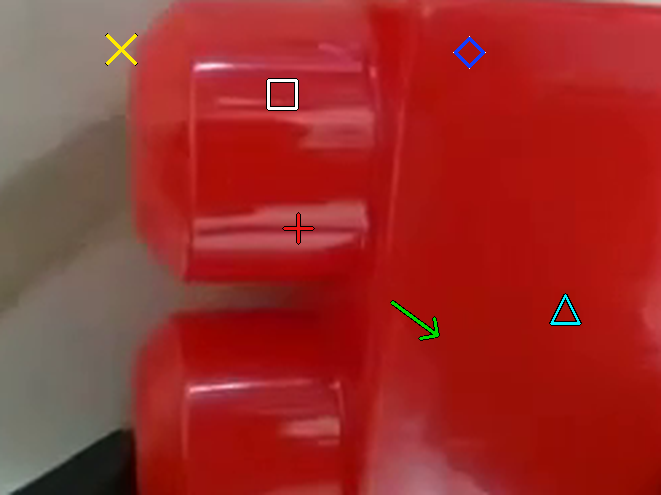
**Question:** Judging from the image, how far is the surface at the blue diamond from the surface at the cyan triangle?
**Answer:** 2.6 centimetres

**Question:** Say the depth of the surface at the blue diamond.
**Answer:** 7.4 centimetres

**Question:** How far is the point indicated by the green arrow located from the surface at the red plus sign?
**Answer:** 1.7 centimetres

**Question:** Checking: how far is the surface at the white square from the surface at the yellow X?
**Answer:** 2.8 centimetres

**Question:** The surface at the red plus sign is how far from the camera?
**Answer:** 7.9 centimetres

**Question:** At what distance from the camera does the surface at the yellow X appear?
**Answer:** 9.6 centimetres

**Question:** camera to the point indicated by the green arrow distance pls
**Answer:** 8.1 centimetres

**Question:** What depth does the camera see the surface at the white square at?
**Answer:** 7.6 centimetres

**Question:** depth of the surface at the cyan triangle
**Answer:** 8.3 centimetres

